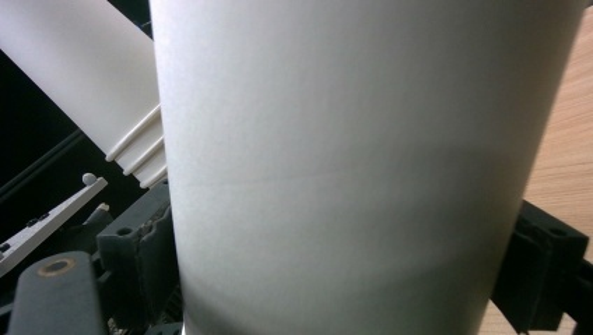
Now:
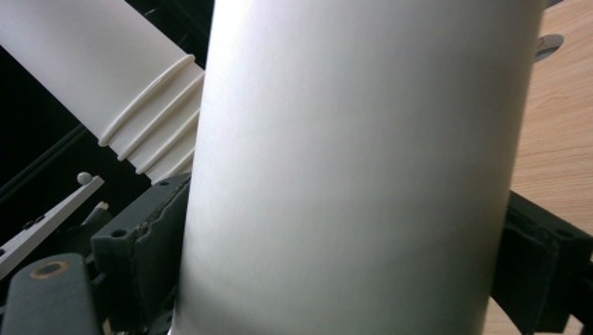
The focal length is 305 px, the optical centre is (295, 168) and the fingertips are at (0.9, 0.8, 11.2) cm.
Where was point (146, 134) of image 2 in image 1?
[151, 153]
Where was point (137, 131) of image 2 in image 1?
[143, 150]
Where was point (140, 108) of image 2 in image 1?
[144, 131]
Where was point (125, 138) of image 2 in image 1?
[132, 156]
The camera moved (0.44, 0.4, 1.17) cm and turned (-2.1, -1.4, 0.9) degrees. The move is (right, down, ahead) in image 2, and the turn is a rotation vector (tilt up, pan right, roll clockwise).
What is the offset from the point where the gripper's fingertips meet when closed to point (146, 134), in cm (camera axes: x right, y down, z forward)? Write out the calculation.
Same point in image 1: (151, 153)
Lens distortion: small, but the point shifts too little to triangulate reliably
Depth by eye: about 17.8 cm
Right of the camera = (x - centre x) * depth / focal length = (146 - 295) * 17.8 / 305 = -8.7 cm
Down from the camera = (y - centre y) * depth / focal length = (134 - 168) * 17.8 / 305 = -2.0 cm
Offset = (right, down, depth) - fingertips = (-8.7, -2.0, 17.8) - (0.9, 0.8, 11.2) = (-9.6, -2.8, 6.6) cm
Between the fingers? no
